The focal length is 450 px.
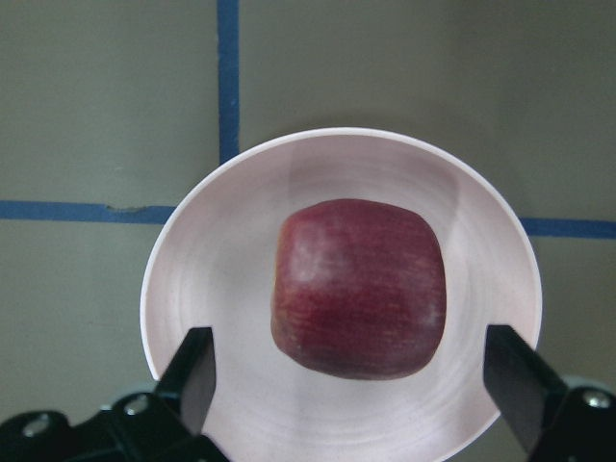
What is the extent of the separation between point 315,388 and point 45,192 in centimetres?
17.7

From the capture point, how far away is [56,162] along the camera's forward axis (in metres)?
0.222

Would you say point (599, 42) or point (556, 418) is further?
point (599, 42)

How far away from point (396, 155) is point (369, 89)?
3.7 centimetres

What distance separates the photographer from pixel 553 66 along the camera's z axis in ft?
0.693

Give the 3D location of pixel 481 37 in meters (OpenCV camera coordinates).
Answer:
(0.076, -0.089, 0.207)

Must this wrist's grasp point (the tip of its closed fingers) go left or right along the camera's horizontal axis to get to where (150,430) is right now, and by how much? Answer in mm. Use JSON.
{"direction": "left", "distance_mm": 45}

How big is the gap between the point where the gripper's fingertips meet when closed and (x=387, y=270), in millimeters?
28

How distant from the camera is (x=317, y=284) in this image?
159mm

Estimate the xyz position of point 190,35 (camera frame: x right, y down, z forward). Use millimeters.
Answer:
(-57, -89, 206)

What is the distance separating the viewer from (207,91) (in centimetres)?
21.3

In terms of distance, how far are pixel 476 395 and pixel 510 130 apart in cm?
14.1

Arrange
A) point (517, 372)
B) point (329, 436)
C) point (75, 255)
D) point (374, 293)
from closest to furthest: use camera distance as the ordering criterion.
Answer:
point (517, 372)
point (374, 293)
point (75, 255)
point (329, 436)

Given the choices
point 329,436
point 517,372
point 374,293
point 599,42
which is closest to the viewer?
point 517,372

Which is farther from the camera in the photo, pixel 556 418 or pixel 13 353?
pixel 13 353

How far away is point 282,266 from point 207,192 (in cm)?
5.8

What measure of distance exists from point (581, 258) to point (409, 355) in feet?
0.445

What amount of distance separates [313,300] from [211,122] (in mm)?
108

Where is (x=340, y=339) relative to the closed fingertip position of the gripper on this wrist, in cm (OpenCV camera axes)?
(-0.3, 0.1, 0.2)

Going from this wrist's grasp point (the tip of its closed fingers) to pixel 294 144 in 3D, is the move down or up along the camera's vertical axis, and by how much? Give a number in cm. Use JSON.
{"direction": "up", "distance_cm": 7.5}

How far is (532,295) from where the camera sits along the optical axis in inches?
8.62

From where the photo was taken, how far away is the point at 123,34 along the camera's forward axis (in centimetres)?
20.5

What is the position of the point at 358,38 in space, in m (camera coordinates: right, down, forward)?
(0.020, -0.087, 0.207)

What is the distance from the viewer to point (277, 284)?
0.556ft

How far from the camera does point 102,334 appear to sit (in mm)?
252

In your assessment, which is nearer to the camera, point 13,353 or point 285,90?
point 285,90

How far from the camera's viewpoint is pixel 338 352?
0.164 m
